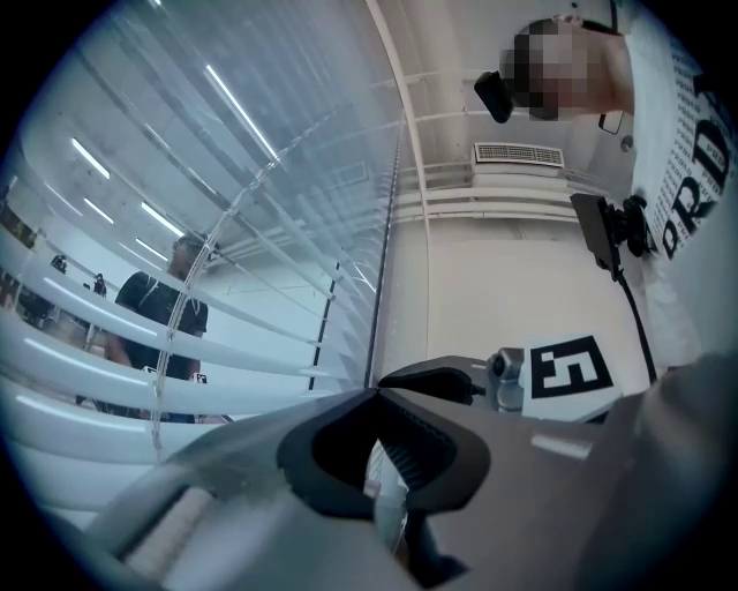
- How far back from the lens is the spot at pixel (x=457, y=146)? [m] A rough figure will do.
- Roughly 1.47 meters.
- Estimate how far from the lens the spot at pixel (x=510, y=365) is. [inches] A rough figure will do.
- Roughly 4 inches from the viewpoint.
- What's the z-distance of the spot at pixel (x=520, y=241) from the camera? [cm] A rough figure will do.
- The depth is 154 centimeters.
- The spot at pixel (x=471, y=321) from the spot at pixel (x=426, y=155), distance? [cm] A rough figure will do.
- Somewhere around 192 centimeters.
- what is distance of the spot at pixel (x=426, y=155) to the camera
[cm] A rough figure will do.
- I'd say 166 centimeters.
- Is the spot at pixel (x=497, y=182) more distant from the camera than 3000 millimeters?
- no
